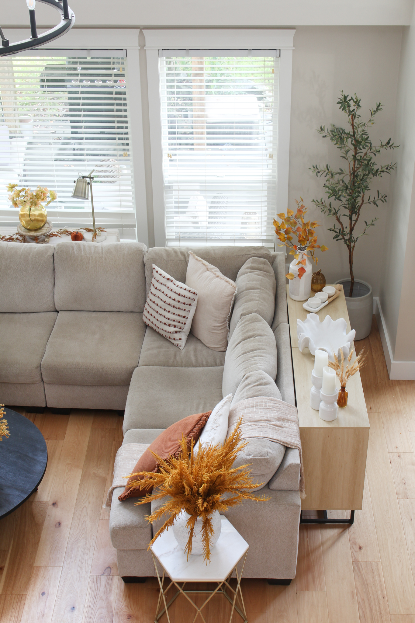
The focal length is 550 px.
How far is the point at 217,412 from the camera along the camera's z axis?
2236 millimetres

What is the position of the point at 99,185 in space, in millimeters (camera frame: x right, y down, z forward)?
(-813, -947, 4102)

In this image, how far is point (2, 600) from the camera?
227cm

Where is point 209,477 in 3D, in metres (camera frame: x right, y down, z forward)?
(0.01, 0.52, 1.71)

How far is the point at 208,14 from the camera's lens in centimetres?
343

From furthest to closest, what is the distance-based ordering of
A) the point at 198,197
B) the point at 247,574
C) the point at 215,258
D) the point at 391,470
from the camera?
the point at 198,197, the point at 215,258, the point at 391,470, the point at 247,574

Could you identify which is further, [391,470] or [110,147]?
[110,147]

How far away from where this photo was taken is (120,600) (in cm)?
226

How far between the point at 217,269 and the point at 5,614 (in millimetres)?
1996

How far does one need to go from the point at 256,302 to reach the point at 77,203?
6.27ft

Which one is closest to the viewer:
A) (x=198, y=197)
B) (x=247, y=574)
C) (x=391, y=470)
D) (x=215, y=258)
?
(x=247, y=574)

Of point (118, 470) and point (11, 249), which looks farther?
point (11, 249)

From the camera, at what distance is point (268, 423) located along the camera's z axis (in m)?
2.17

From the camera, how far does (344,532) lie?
254 cm

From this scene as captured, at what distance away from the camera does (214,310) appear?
3.14 metres

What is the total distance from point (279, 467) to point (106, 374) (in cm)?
133

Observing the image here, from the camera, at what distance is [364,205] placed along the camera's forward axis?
3965 mm

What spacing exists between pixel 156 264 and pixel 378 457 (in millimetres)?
1724

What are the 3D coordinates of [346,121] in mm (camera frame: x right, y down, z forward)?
(956, -1309, 3764)

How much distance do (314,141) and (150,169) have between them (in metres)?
1.19

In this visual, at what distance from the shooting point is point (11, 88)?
3881 mm

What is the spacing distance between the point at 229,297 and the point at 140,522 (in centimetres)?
138

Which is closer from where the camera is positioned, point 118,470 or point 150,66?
point 118,470
